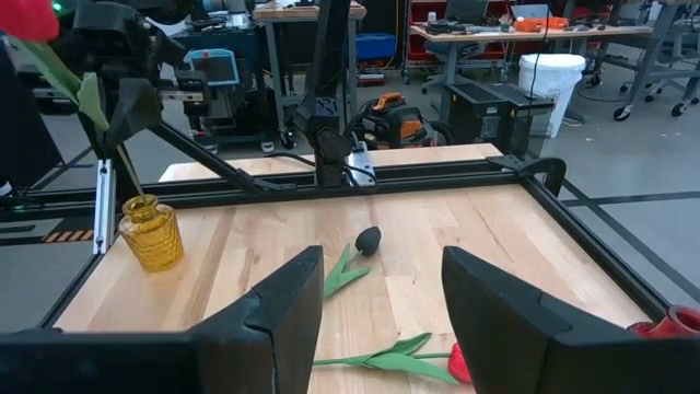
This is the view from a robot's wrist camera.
From the camera's perspective, does the hand sit right or left of the red vase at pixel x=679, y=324? Left
The red flower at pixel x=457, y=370 stays where it is. Does the red vase need to be moved left or right to reach it? Left
